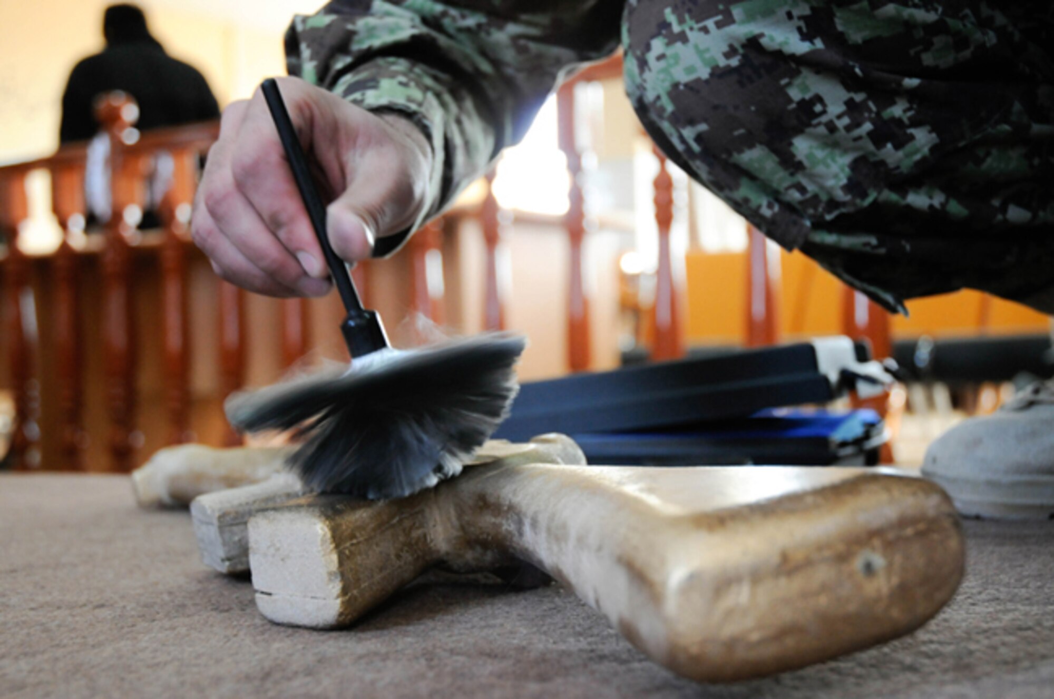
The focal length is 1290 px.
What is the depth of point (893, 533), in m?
0.520
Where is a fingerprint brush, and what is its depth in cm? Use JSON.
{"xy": [380, 389], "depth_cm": 59.1}
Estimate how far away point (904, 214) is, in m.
0.764
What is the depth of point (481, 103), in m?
0.831
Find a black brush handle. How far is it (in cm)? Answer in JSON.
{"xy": [357, 316], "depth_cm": 62.6}
